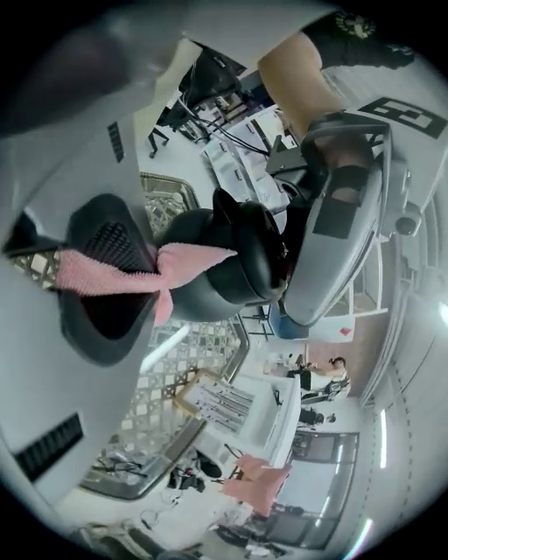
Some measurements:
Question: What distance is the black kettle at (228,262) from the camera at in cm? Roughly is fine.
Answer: approx. 10 centimetres

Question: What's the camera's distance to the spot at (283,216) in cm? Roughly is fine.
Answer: approx. 147 centimetres

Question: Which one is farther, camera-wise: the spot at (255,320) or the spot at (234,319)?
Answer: the spot at (255,320)

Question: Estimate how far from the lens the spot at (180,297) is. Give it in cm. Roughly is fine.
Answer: approx. 12 centimetres

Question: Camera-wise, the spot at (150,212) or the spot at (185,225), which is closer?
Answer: the spot at (185,225)

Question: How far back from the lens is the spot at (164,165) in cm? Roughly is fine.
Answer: approx. 107 centimetres

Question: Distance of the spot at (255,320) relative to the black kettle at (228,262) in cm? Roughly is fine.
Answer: approx. 223 centimetres

